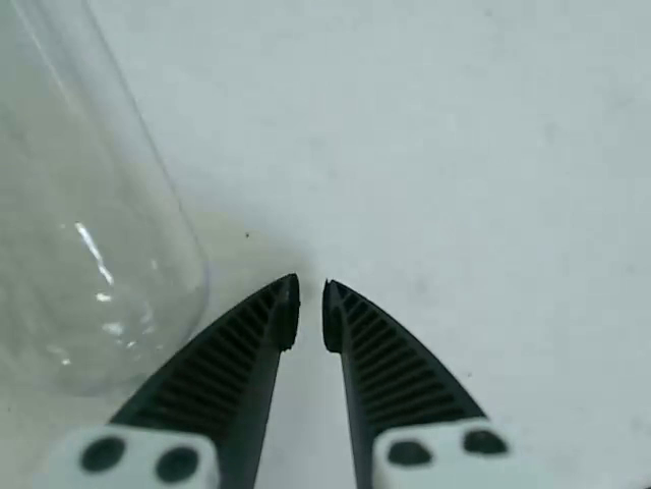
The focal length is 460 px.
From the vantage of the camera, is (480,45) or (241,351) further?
(480,45)

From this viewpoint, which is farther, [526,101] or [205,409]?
[526,101]

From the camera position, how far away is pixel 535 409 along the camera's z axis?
207 mm

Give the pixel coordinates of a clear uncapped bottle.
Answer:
[92,205]

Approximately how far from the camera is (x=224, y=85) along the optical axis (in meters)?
0.14

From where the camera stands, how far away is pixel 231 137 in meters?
0.15

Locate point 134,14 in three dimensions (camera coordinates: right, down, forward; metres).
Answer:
(-0.057, -0.066, 0.132)

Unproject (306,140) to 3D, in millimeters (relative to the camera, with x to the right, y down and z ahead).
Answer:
(-9, -35, 154)

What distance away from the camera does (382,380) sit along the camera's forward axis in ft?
0.31

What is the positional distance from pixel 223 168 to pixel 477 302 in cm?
11.2

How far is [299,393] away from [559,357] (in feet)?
0.39

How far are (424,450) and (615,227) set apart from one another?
0.545ft

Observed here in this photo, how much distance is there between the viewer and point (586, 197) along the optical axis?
0.624 ft

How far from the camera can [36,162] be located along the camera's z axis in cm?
12.7

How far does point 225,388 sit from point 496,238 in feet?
0.42

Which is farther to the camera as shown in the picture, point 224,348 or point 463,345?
point 463,345

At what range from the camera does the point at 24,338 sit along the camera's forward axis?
136mm

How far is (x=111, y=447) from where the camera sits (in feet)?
0.25
